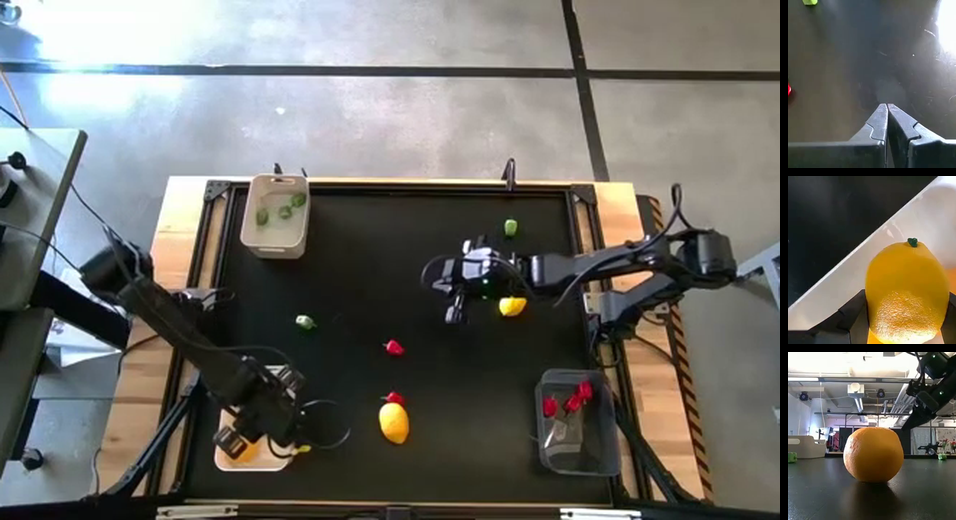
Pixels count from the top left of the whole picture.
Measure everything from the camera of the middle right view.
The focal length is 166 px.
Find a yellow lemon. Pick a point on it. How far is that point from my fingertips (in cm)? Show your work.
Where the fingertips would meet: at (903, 298), depth ≈ 11.0 cm
Yellow lemon: at (907, 294), depth ≈ 7.9 cm
Forward = object depth - fingertip depth = 7.9 - 11.0 = -3.1 cm
Right of the fingertips ≈ -0.1 cm
Down from the fingertips ≈ -0.7 cm
Distance = sqrt(forward^2 + right^2 + down^2) = sqrt((-3.1)^2 + (-0.1)^2 + (-0.7)^2) = 3.2 cm
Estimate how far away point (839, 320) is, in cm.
6.4
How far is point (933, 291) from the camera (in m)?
0.08
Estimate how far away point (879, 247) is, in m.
0.16
